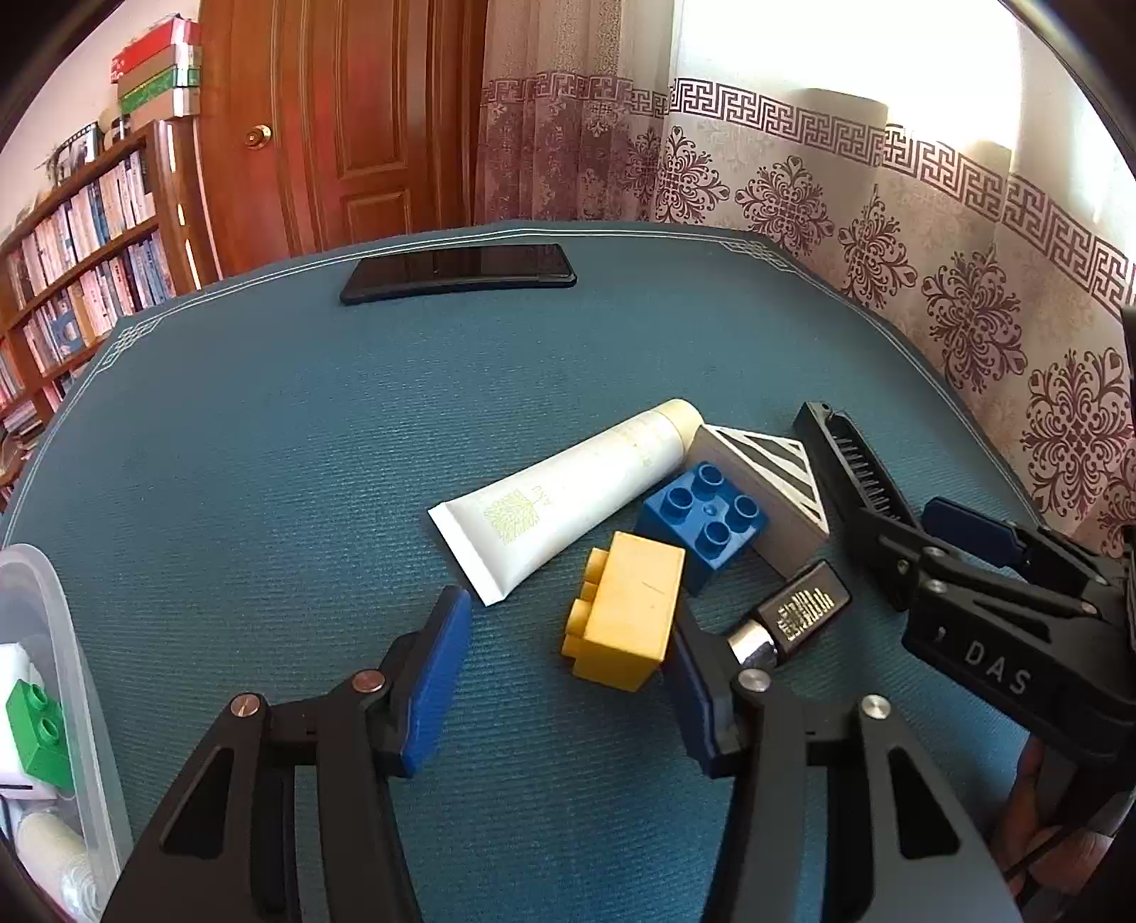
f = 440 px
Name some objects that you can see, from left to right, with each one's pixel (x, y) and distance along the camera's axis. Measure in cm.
- black smartphone: [439, 270]; 27.2 cm
- white tube: [499, 533]; 13.2 cm
- blue toy block: [700, 512]; 13.2 cm

